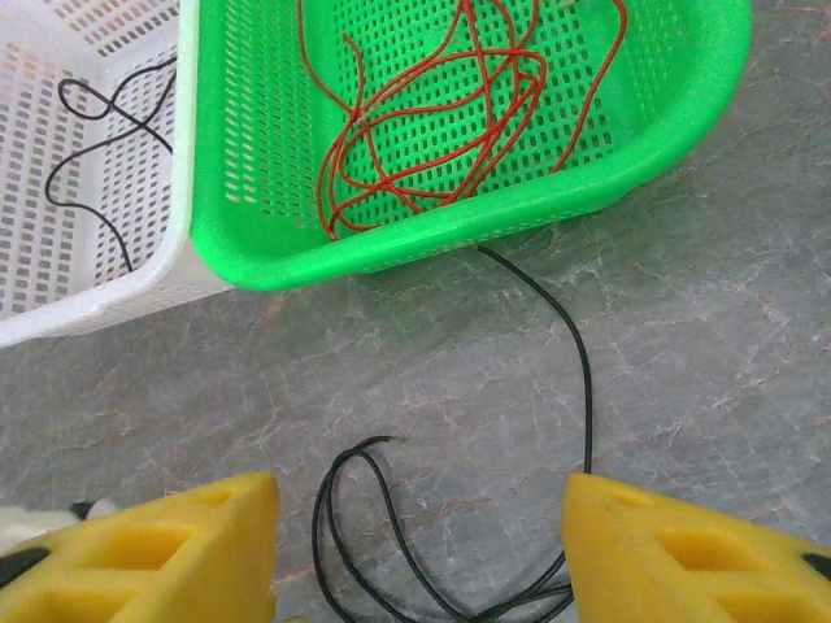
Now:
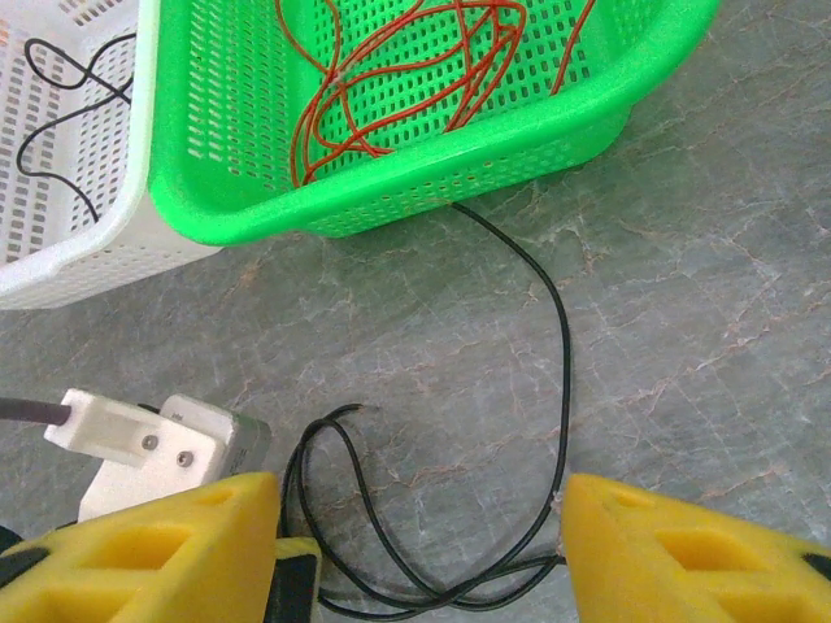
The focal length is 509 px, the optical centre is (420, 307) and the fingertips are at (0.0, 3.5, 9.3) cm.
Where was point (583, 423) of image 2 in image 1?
[604, 457]
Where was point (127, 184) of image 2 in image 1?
[171, 231]
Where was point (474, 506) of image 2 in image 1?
[500, 535]
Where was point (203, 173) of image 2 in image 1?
[240, 217]
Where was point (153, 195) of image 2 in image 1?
[196, 241]
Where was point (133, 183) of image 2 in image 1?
[176, 230]
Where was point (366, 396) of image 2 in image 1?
[394, 427]
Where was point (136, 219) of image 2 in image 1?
[178, 263]
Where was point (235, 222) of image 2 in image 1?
[274, 271]
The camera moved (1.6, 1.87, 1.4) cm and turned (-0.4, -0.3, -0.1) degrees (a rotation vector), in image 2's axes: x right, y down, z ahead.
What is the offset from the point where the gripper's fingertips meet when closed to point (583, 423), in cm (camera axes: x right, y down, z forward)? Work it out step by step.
Same point in image 1: (604, 457)
Lens distortion: small
With the camera's turn undone = (604, 457) rotated by (0.4, 0.3, 0.1) degrees = (606, 454)
Parallax in y = 454 - 423 = 31 px
Pixels from centre = 454 - 307 = 147 px
Depth = (focal length × move down - pixels from centre × move ahead) / parallax = (509 × 1.87 - 147 × 1.4) / 31 = (951.83 - 205.8) / 31 = 746.03 / 31 = 24.1 cm
Right of the camera = (x - centre x) × depth / focal length = (583 - 420) × 24.1 / 509 = 7.7 cm
Down from the camera = (y - centre y) × depth / focal length = (423 - 307) × 24.1 / 509 = 5.5 cm
Offset = (right, down, depth) - fingertips = (7.7, 5.5, 24.1) - (0.0, 3.5, 9.3) = (7.7, 2.0, 14.8) cm
Would the fingertips close on that exact spot? no
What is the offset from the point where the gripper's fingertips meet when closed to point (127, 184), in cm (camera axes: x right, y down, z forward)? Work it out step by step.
Same point in image 1: (171, 231)
Lens distortion: small
With the camera's turn undone = (171, 231) rotated by (0.4, 0.3, 0.1) degrees = (174, 227)
Parallax in x = 174 - 127 = 47 px
Pixels from centre = 174 - 420 = -246 px
Depth = (focal length × move right - pixels from centre × move ahead) / parallax = (509 × 1.6 - (-246) × 1.4) / 47 = (814.4 - (-344.4)) / 47 = 1158.8 / 47 = 24.7 cm
Right of the camera ≈ -14.4 cm
Down from the camera ≈ -6.0 cm
Offset = (right, down, depth) - fingertips = (-14.4, -6.0, 24.7) - (0.0, 3.5, 9.3) = (-14.4, -9.5, 15.4) cm
Would the fingertips close on that exact spot? no
